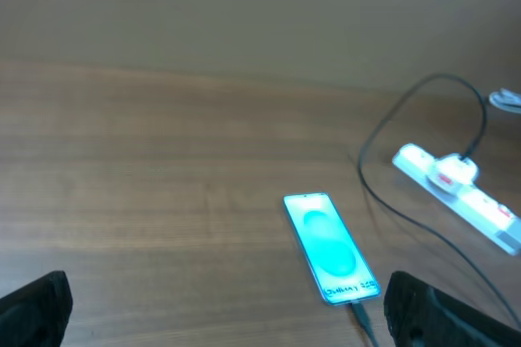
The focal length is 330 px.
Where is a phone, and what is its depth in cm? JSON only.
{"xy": [344, 277], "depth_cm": 36.6}
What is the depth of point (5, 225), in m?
0.34
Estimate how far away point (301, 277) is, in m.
0.36
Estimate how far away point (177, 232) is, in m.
0.38
